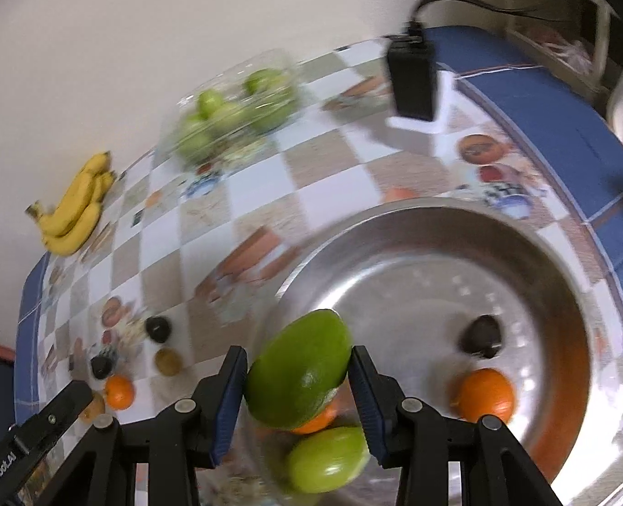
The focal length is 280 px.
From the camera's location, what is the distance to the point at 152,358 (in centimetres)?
22.9

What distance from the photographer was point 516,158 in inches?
7.79

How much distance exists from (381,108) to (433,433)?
0.296 meters

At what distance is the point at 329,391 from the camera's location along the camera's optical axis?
3.95 inches

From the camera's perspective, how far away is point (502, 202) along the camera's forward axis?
18.7cm

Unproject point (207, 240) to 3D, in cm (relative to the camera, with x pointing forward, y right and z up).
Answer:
(26.2, -10.2, 1.4)

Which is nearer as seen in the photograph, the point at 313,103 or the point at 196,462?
the point at 196,462

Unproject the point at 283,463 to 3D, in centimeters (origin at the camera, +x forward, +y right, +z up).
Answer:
(13.9, -1.6, -13.2)

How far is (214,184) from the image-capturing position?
295mm

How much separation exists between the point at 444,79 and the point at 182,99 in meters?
0.341

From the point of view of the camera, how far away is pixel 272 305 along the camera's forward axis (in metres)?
0.177

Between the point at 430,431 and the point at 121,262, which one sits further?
the point at 121,262

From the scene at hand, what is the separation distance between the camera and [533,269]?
143mm

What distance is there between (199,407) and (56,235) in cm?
52.2

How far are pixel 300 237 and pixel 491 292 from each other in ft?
0.508

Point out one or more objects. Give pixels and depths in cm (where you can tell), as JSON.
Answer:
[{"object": "black power adapter", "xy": [413, 82], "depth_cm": 17.5}, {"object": "steel tray", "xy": [547, 264]}, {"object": "dark fruit", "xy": [481, 335], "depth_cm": 13.9}, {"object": "large green mango", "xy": [298, 375], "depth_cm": 9.6}]

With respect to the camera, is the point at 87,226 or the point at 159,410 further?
the point at 87,226

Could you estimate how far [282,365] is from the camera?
0.322ft
